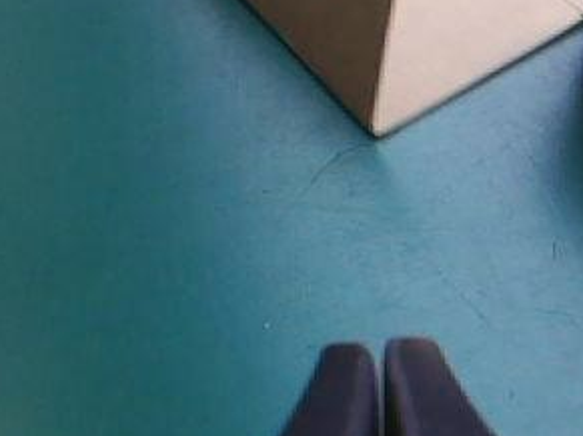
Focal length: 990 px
Prompt: Estimate depth: pixel (157,339). Give it in millimetres. A rough figure will do. Return JSON.
Response: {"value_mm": 317}

Prompt: i need the depth for pixel (303,189)
Give it in millimetres. A rough figure will do. Return JSON.
Response: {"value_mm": 348}

Prompt: Let me know the depth of pixel (133,131). Give it in millimetres. A rough figure will do. Return JSON.
Response: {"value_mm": 380}

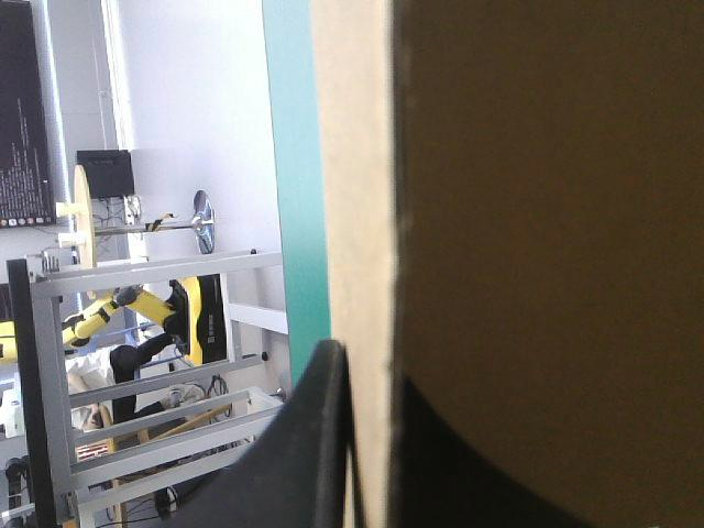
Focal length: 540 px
Prompt: Estimate depth: pixel (261,99). Give it in millimetres. A rough figure will do. Return JSON.
Response: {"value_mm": 2218}

Prompt: i need the depth for pixel (98,44)
Give it in millimetres. A rough figure will do. Return JSON.
Response: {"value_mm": 3833}

Prompt: Let me know the depth of pixel (179,131). Give it in millimetres. A rough figure will do. Return JSON.
Response: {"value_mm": 3008}

